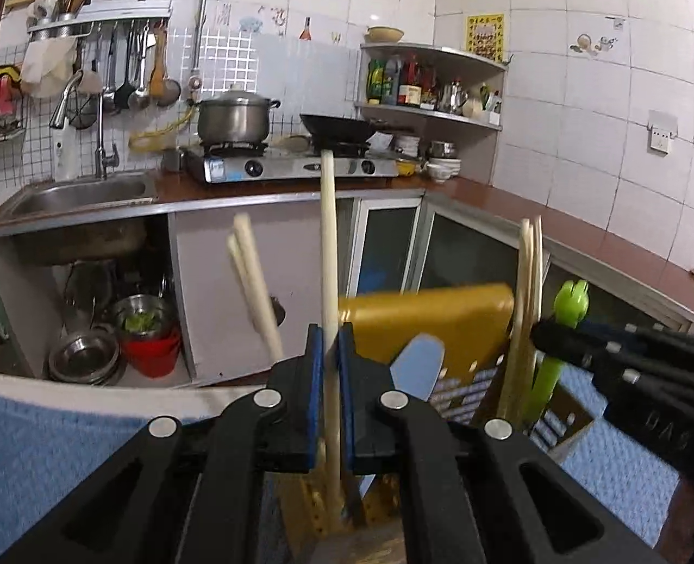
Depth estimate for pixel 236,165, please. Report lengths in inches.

It's 34.3 in away.

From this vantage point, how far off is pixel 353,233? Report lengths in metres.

Somewhere near 1.134 m.

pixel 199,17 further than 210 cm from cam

no

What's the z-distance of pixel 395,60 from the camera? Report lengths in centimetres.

I'd say 137.7 cm.

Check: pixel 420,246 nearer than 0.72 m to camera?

no

